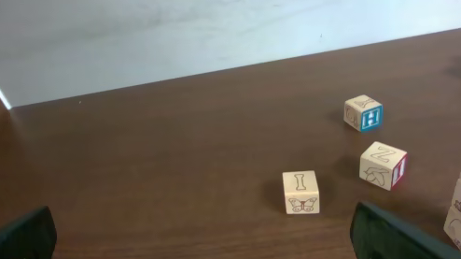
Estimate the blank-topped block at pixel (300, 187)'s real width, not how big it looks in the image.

Roughly 29 millimeters.

